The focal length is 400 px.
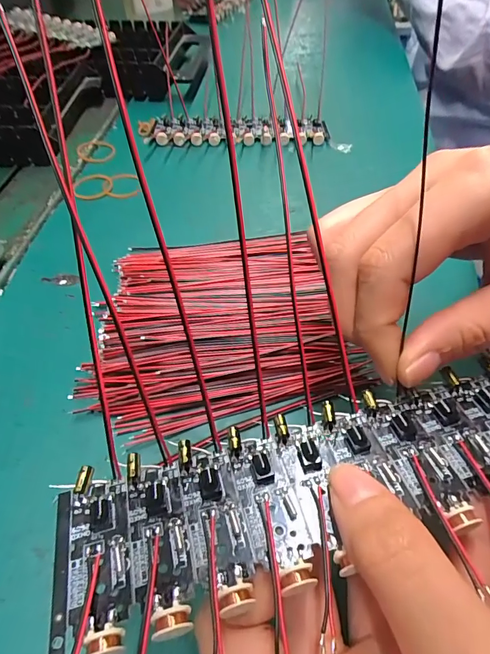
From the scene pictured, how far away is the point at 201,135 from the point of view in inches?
14.02

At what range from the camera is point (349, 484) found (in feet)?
0.355

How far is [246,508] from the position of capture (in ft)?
0.369

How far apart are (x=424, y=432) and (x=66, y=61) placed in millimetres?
460

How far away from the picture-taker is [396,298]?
12.4cm

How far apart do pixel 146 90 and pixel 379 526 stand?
444 millimetres

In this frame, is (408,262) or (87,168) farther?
(87,168)

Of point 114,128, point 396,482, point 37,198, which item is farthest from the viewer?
point 114,128

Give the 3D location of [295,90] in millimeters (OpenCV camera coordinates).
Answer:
(59, -274, 459)

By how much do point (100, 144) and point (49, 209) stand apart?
100 mm

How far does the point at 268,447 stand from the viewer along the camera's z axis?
0.126m

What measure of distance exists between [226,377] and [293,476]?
92mm

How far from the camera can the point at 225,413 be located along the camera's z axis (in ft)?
0.652

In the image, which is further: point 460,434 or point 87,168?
point 87,168

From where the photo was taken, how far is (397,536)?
8.7cm

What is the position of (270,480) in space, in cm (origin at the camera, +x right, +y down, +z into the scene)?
(0.8, 4.6, 11.9)

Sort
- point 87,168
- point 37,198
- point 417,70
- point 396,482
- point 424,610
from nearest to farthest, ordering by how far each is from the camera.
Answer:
1. point 424,610
2. point 396,482
3. point 37,198
4. point 87,168
5. point 417,70

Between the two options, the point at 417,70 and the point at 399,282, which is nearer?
the point at 399,282

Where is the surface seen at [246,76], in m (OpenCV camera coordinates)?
(0.002, -0.275, 0.435)

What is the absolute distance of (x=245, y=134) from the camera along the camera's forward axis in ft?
1.177

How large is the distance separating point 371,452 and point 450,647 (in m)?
0.055

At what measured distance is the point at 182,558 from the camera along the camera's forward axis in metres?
0.104

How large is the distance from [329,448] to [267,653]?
54 mm
